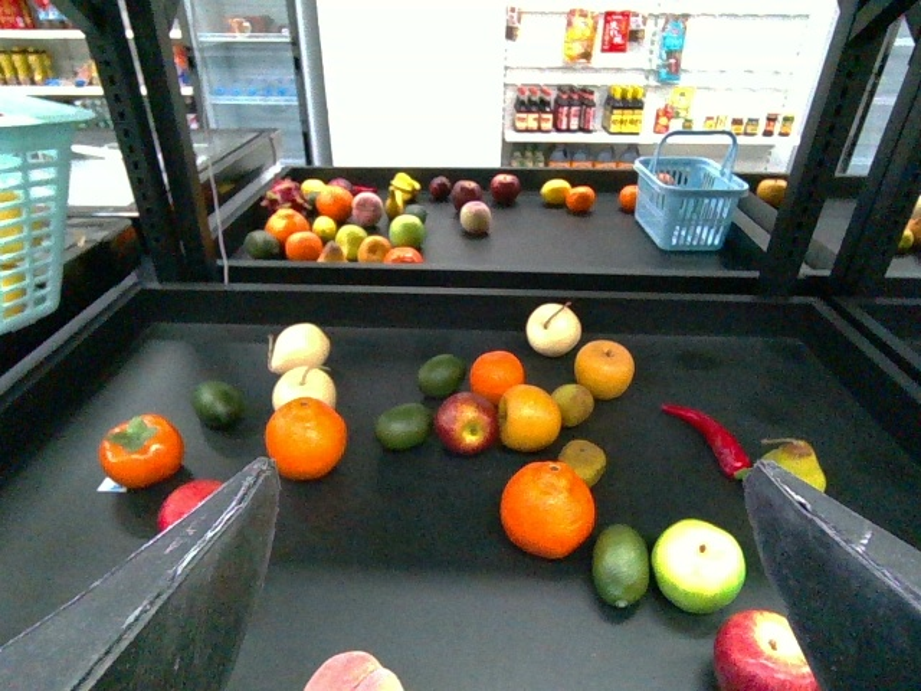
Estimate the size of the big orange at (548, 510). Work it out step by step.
Real span ≈ 9.5 cm
Endpoints: (513, 475), (581, 543)
Span in pixels = √((581 - 513)² + (543 - 475)²) = 96 px
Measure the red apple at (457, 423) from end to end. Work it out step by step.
Real span ≈ 7.8 cm
Endpoints: (433, 423), (497, 423)
Span in pixels = 497 - 433 = 64 px
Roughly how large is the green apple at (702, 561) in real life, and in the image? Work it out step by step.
Real span ≈ 8.3 cm
Endpoints: (667, 597), (729, 534)
Span in pixels = √((729 - 667)² + (597 - 534)²) = 88 px
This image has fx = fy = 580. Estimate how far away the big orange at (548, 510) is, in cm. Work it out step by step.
Depth = focal length · real span / span in pixels = 580 · 9.5 / 96 = 57.4 cm
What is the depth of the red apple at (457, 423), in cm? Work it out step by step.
Depth = focal length · real span / span in pixels = 580 · 7.8 / 64 = 70.7 cm
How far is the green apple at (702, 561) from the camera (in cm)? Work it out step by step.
Depth = focal length · real span / span in pixels = 580 · 8.3 / 88 = 54.7 cm
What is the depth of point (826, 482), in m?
0.687
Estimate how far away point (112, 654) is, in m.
0.060
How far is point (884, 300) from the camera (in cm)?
100.3
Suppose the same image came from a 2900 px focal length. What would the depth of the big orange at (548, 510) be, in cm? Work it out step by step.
Depth = focal length · real span / span in pixels = 2900 · 9.5 / 96 = 287.0 cm
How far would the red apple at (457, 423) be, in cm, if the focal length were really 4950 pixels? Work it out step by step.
Depth = focal length · real span / span in pixels = 4950 · 7.8 / 64 = 603.3 cm
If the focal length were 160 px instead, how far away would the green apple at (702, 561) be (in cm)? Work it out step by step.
Depth = focal length · real span / span in pixels = 160 · 8.3 / 88 = 15.1 cm
